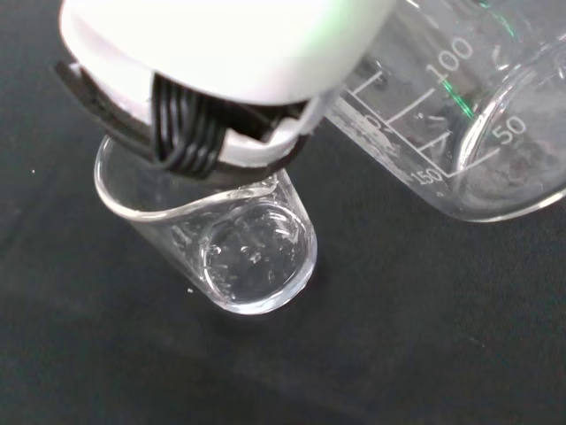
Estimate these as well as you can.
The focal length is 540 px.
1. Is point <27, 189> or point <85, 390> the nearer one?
point <85, 390>
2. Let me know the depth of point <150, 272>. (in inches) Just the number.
11.7
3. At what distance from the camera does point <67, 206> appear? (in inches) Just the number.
13.4
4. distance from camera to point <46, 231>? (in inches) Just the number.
13.2
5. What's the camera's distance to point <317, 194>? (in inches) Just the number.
11.5
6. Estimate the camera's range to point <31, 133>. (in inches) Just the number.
15.3
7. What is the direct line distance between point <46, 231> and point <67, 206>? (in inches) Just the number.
0.8
